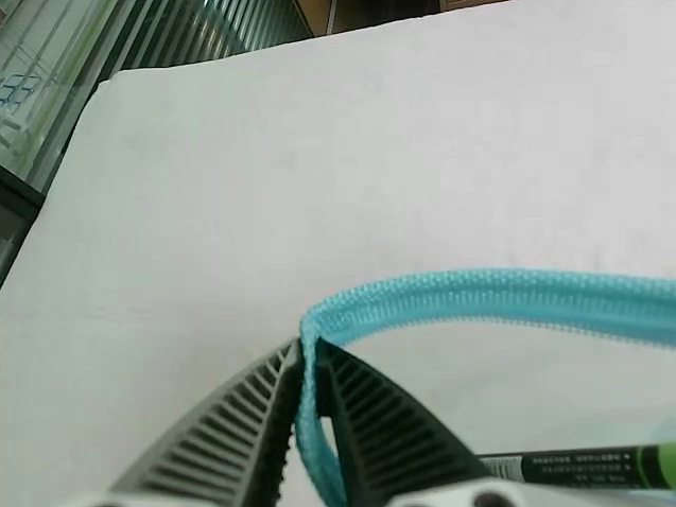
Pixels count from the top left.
Where along the depth axis is the spot at pixel [282, 313], counting from the camera? Roughly is fine. Reply in plain English.
33 centimeters or so.
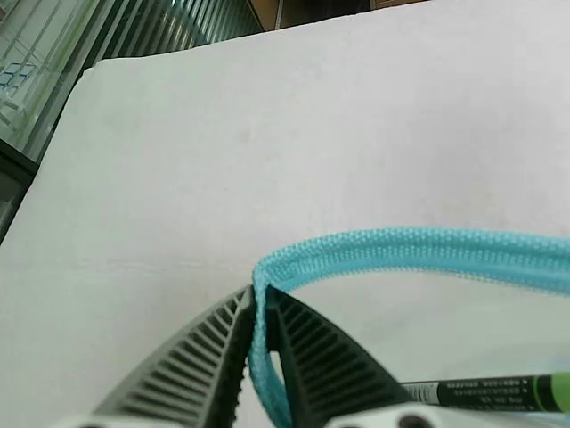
Where along the depth axis is the spot at pixel [154, 367], counting from the camera? Roughly is fine. Reply in plain English.
9 centimeters or so.
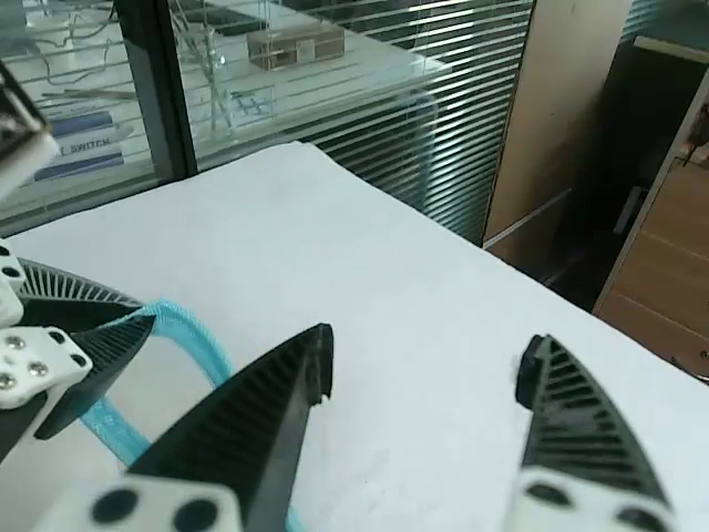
Where along the depth axis is the spot at pixel [655, 114], counting from the camera? Roughly is fine. Reply in plain English.
135 centimeters or so.
